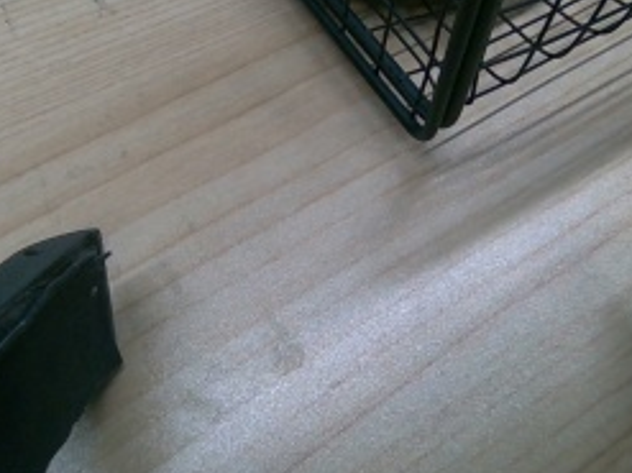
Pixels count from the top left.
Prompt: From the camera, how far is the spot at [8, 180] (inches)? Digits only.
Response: 4.5

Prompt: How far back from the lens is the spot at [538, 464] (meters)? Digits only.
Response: 0.091

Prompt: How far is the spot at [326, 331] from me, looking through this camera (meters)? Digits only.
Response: 0.100

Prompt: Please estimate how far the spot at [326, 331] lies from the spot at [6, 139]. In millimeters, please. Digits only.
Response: 80

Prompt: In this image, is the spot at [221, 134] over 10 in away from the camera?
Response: No.

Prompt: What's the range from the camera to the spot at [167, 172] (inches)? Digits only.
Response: 4.5

